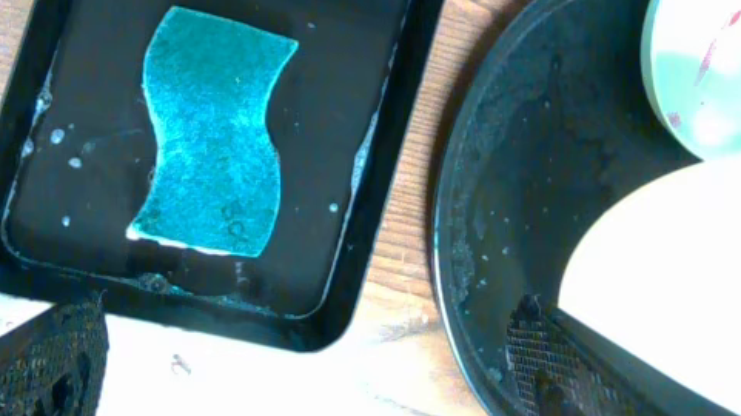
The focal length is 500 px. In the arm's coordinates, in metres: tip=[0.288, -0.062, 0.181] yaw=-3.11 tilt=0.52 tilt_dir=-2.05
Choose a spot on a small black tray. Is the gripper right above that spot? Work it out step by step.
Small black tray: at (336, 34)
Where the gripper would land: (217, 201)
Error right in the picture: about 0.067 m
Error up in the picture: about 0.093 m
Picture right, in the arm's axes = (cos(yaw), sin(yaw)) = (cos(-3.11), sin(-3.11)) = (-1.000, -0.032)
Picture up, in the arm's axes = (-sin(yaw), cos(yaw)) = (0.032, -1.000)
Move = error right * picture right + error up * picture up = 0.067 * (-1.000, -0.032) + 0.093 * (0.032, -1.000) = (-0.064, -0.095) m
Target = tip + move = (0.288, -0.062) + (-0.064, -0.095) = (0.224, -0.157) m
Distance to move = sqrt((-0.064)^2 + (-0.095)^2) = 0.115 m
Lined up (within 0.02 m)? 0.115 >= 0.02, so no
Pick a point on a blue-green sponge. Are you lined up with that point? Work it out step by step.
Blue-green sponge: at (210, 134)
Where the gripper would land: (217, 201)
Error right in the picture: about -0.004 m
Error up in the picture: about 0.035 m
Picture right, in the arm's axes = (cos(yaw), sin(yaw)) = (cos(-3.11), sin(-3.11)) = (-1.000, -0.032)
Picture up, in the arm's axes = (-sin(yaw), cos(yaw)) = (0.032, -1.000)
Move = error right * picture right + error up * picture up = -0.004 * (-1.000, -0.032) + 0.035 * (0.032, -1.000) = (0.005, -0.035) m
Target = tip + move = (0.288, -0.062) + (0.005, -0.035) = (0.293, -0.097) m
Distance to move = sqrt(0.005^2 + (-0.035)^2) = 0.035 m
Lined up (within 0.02 m)? 0.035 >= 0.02, so no
